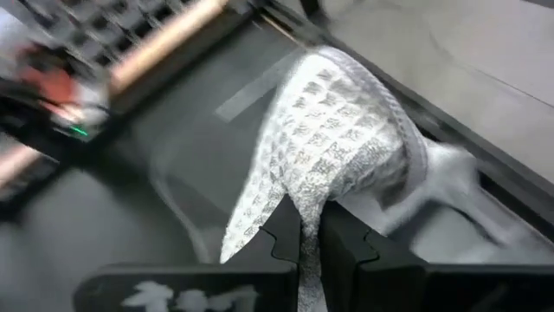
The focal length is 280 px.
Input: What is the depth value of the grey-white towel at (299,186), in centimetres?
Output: 9.1 centimeters
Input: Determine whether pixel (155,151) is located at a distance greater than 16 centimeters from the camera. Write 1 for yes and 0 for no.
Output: 1
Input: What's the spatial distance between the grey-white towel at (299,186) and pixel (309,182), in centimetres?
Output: 0.4 centimeters
